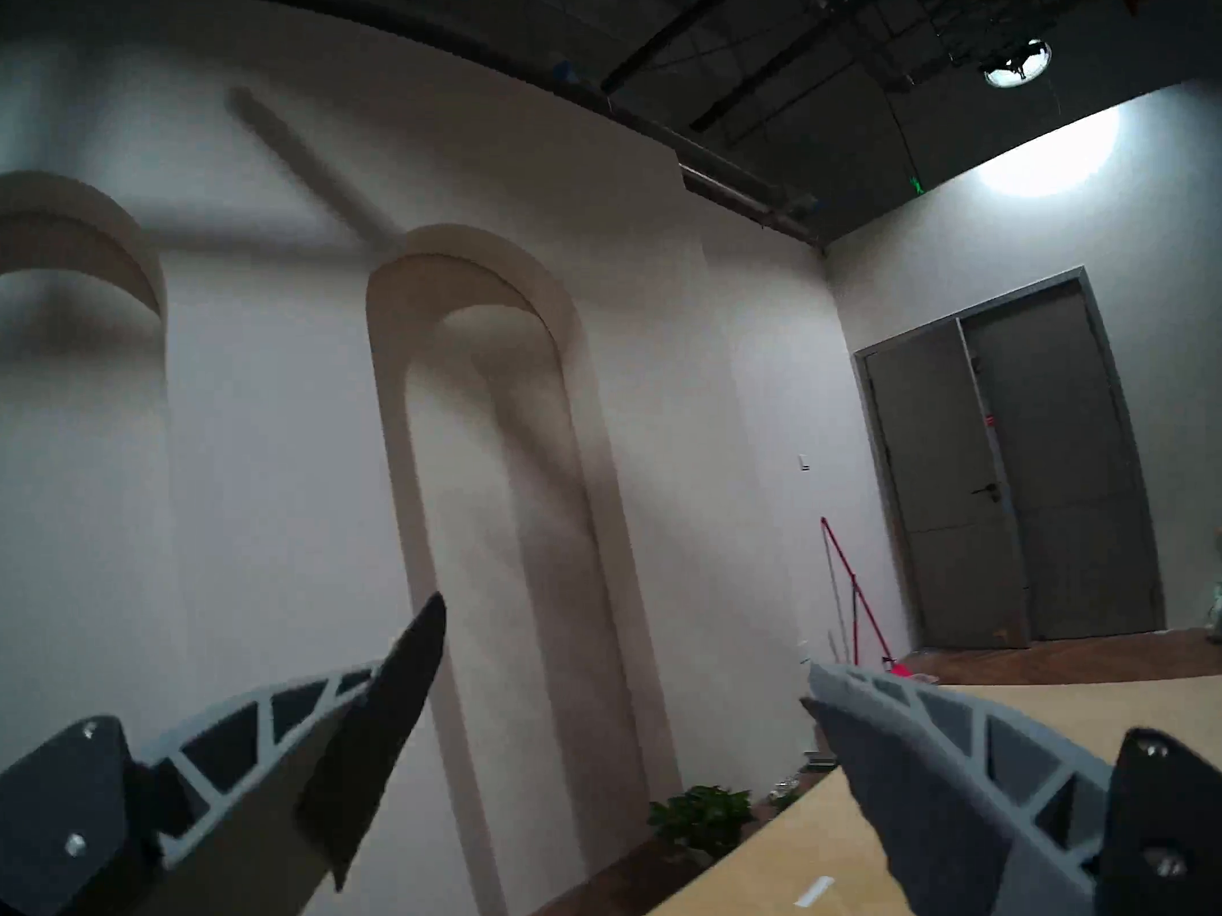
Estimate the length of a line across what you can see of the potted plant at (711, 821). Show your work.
True span: about 28.5 cm
Opposite edges: (662, 840), (750, 808)
Apparent span = sqrt((750 - 662)^2 + (840 - 808)^2) = 94 px
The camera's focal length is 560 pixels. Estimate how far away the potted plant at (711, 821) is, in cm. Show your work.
Depth = focal length * true span / apparent span = 560 * 28.5 / 94 = 169.8 cm
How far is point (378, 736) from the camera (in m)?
0.090
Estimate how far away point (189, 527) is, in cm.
110.6
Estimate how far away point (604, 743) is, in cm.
191.9
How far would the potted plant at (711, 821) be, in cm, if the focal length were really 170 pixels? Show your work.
Depth = focal length * true span / apparent span = 170 * 28.5 / 94 = 51.5 cm
